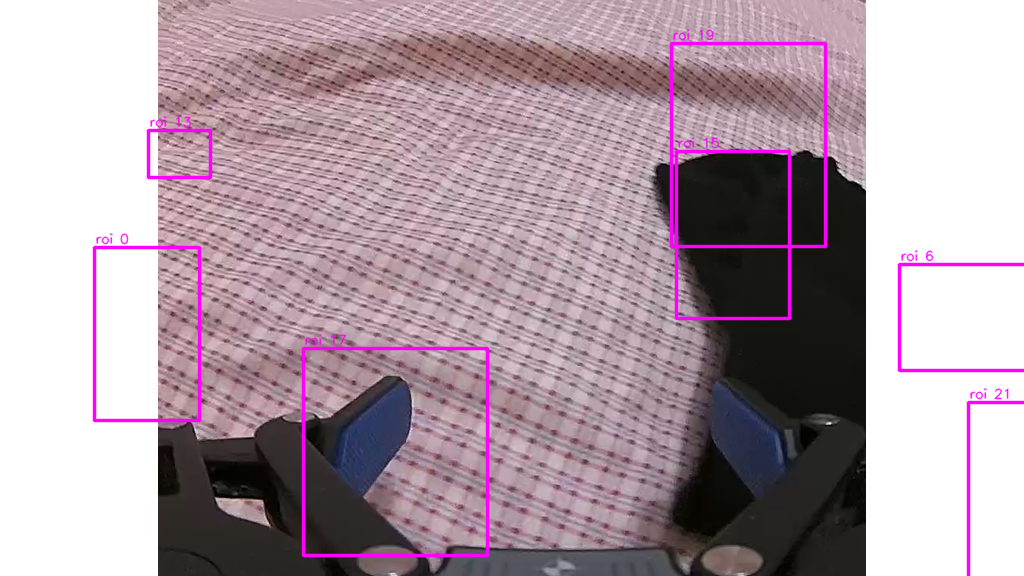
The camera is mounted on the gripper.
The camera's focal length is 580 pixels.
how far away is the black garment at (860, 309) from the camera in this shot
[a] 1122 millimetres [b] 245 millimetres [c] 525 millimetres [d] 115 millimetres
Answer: b
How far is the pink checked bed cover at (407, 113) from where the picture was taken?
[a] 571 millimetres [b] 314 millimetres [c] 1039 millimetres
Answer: b
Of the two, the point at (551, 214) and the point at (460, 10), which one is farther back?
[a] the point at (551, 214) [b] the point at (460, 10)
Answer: b
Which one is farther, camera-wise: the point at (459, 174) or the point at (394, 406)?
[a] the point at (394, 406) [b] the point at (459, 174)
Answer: b
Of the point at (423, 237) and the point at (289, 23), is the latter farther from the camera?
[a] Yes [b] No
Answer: a
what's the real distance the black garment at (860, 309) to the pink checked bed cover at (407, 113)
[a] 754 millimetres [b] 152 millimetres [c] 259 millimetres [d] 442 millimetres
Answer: c
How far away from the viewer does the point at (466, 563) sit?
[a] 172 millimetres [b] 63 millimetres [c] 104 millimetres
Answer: b
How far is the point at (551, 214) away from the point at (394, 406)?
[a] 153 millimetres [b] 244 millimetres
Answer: a
